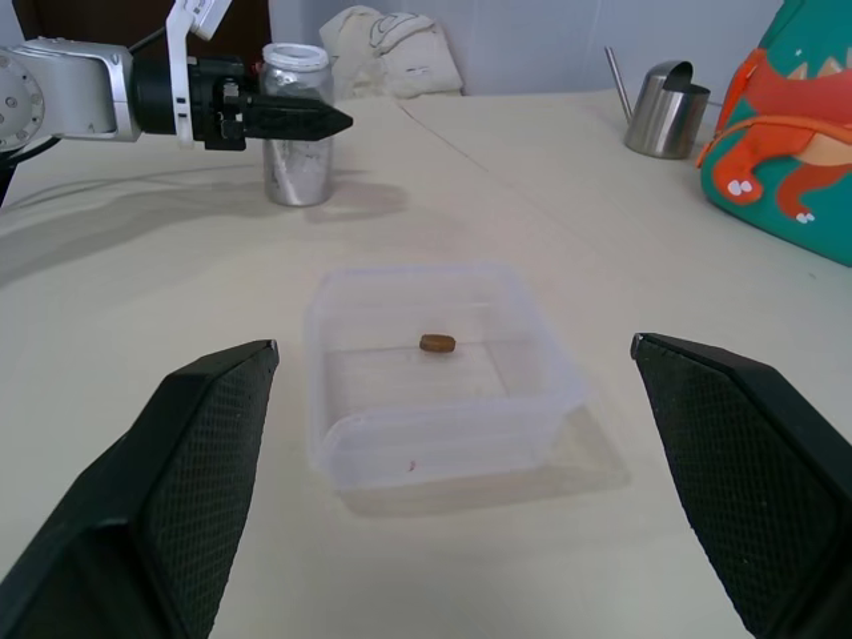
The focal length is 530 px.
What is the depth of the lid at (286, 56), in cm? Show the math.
True size ≈ 4.7 cm
Edges: (263, 55), (327, 59)
Size in pixels = √((327 − 263)² + (59 − 55)²) = 64 px
Distance = focal length × true size / size in pixels = 530 × 4.7 / 64 = 38.9 cm
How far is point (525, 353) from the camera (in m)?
0.296
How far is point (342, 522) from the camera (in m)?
0.213
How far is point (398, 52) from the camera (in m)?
1.079
